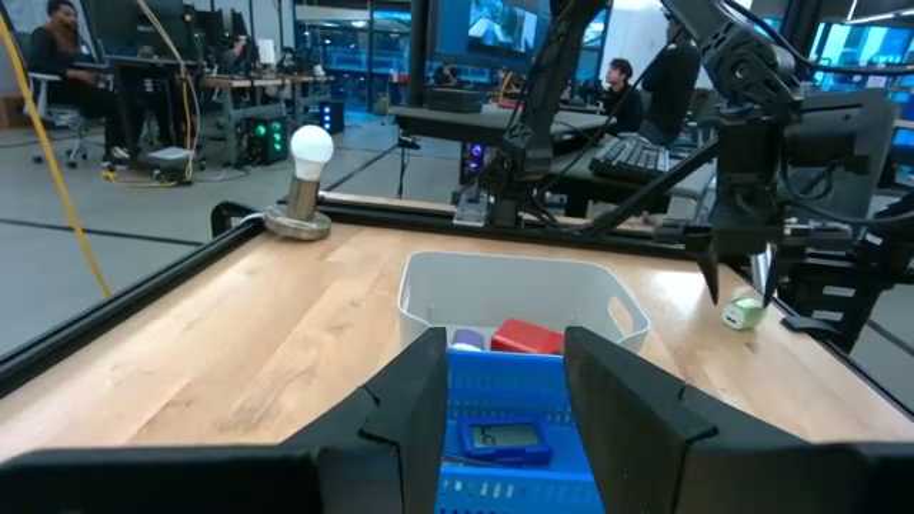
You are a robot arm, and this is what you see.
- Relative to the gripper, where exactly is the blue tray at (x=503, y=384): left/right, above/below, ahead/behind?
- Right by 2.1cm, down by 14.5cm, forward by 19.2cm.
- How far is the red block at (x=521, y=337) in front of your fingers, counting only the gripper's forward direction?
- Approximately 27.2cm.
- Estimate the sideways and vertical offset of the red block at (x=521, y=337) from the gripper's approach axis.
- Right by 4.4cm, down by 15.0cm.
